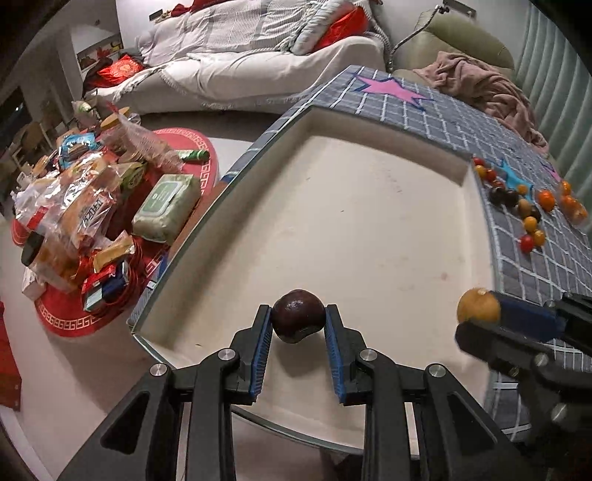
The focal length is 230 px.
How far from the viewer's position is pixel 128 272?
1.021 ft

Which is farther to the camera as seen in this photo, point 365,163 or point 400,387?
point 365,163

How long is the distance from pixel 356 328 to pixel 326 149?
0.19 metres

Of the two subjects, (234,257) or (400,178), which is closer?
(234,257)

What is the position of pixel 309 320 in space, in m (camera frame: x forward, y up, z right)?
(0.110, -0.033, 0.005)

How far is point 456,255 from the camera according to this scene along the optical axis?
16.6 cm

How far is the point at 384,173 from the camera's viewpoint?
21.4 centimetres

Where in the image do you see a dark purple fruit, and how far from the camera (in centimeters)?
(298, 320), 10.9 centimeters

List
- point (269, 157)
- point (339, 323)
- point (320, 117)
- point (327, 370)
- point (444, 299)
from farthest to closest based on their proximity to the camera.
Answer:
point (320, 117), point (269, 157), point (444, 299), point (327, 370), point (339, 323)

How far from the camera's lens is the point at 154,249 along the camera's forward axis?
37.9 centimetres

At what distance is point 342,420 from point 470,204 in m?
0.23

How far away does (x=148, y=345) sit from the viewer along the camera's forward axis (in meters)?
0.10

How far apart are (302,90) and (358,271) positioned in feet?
3.46

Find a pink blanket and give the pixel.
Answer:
[488,85]

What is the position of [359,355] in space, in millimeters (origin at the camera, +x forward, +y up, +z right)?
(78, -38, 23)

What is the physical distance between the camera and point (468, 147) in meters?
0.28

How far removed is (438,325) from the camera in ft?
0.45

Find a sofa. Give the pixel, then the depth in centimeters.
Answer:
[259,63], 83.1 centimeters

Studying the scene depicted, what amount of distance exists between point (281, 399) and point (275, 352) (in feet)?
0.10

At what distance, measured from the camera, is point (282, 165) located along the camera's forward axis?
214 millimetres

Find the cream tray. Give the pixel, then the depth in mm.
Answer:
[370, 122], 228 mm
